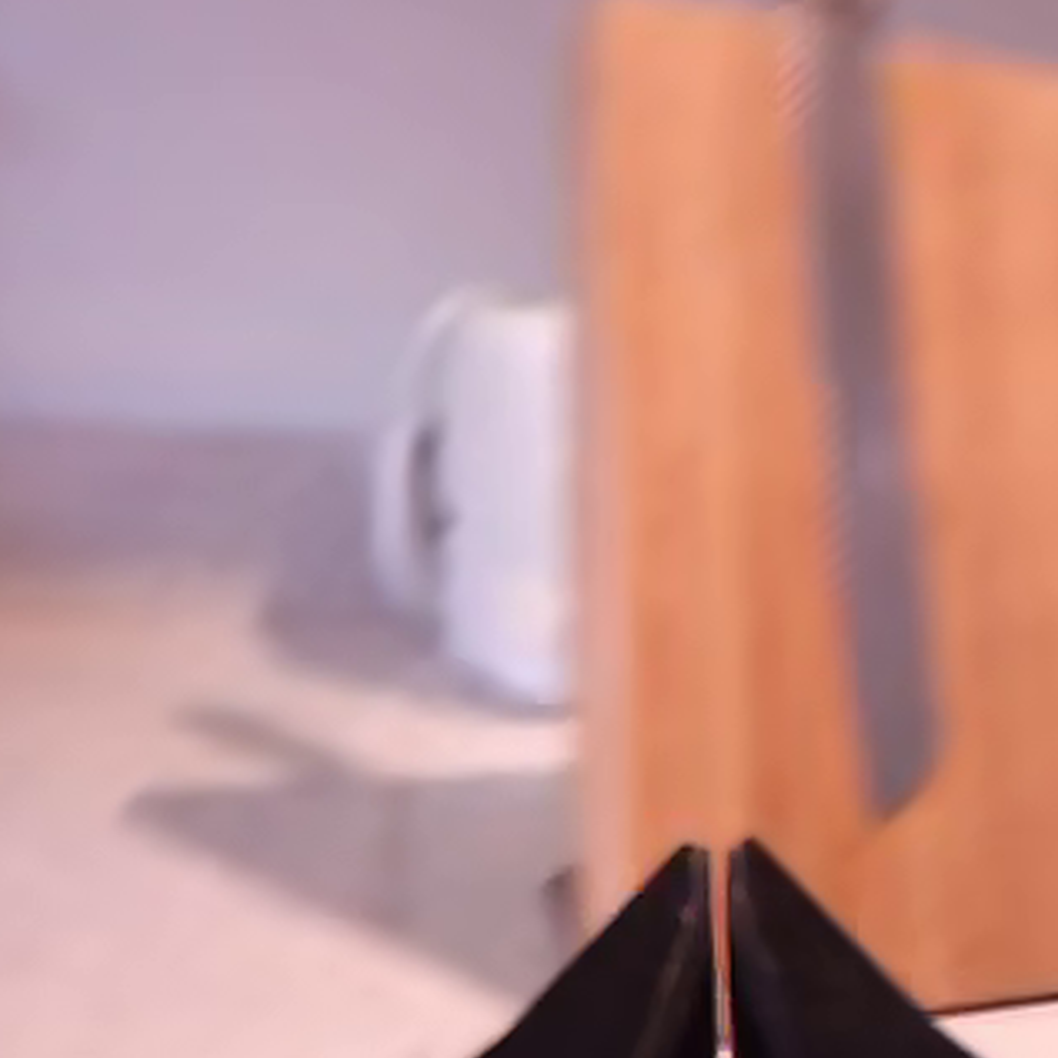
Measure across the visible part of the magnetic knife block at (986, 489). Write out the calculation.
Real span ≈ 26.7 cm
Edge pixels: (986, 55), (986, 1002)
Span in pixels = 1002 - 55 = 947 px
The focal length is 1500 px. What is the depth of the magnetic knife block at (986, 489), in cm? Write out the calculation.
Depth = focal length * real span / span in pixels = 1500 * 26.7 / 947 = 42.3 cm
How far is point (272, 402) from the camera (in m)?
0.79
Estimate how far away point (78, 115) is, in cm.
72.4
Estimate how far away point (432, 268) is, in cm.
80.9
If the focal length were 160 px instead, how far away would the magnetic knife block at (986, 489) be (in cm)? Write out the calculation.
Depth = focal length * real span / span in pixels = 160 * 26.7 / 947 = 4.5 cm
